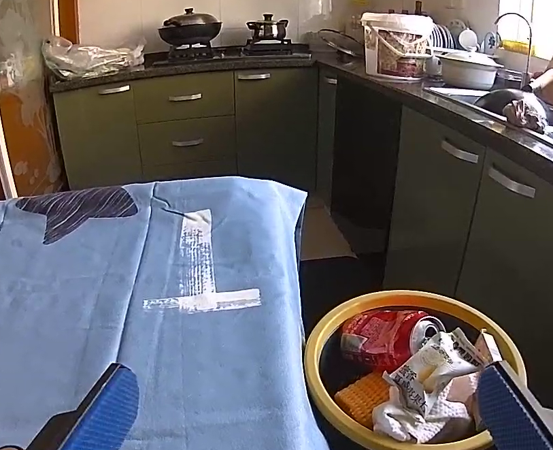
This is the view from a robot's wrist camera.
Query: The yellow-rimmed bin near [503, 350] vs the trash near [414, 370], which is nearer the lens? Tell me briefly.
Result: The trash is nearer the lens.
Query: How far into the scene is pixel [168, 203], counting from the camera? Roughly is fine. Tell me briefly.
Result: It's roughly 58 centimeters from the lens.
Query: Camera distance of pixel [418, 175]? Roughly is fine. Tell me briefly.
Result: 105 centimeters from the camera.
Query: Find the difference in distance from the camera, pixel [505, 5] versus pixel [485, 92]. Roughly is fine. Tell me briefly.
Result: By about 17 centimeters.
Query: Give me the range from the camera to pixel [122, 64]. Roughly is fine. Tell me briefly.
Result: I'd estimate 184 centimeters.
